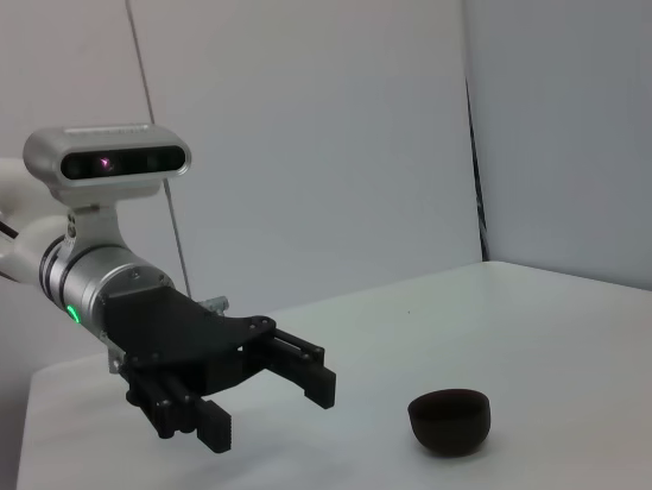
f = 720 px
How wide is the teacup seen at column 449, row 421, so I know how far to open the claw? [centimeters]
4.9 centimeters

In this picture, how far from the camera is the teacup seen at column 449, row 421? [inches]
17.5 inches

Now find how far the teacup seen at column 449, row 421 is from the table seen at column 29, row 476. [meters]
0.309 meters

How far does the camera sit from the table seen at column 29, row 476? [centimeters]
52.6 centimeters

